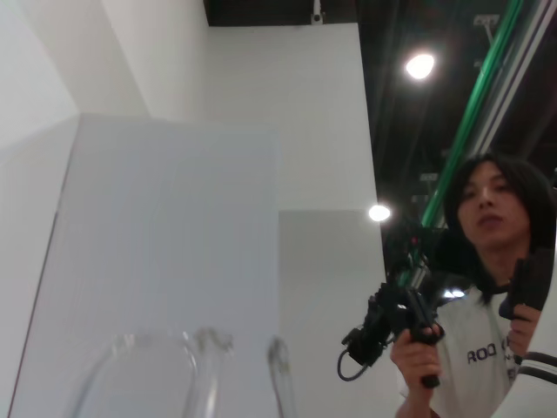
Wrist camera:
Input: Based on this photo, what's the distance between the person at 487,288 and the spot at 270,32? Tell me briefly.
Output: As the crow flies, the person at 487,288 to the spot at 270,32 is 188.2 centimeters.
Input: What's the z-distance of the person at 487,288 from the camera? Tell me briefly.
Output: Looking through the camera, the person at 487,288 is about 113.4 centimeters away.
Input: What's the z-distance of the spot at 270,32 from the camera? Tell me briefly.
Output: The camera sees the spot at 270,32 at a depth of 262.7 centimeters.
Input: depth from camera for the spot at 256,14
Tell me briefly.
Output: From where the picture was taken, the spot at 256,14 is about 263.3 centimeters away.
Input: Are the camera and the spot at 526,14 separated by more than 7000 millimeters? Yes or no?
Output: no
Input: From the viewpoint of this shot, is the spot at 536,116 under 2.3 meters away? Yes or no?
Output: no
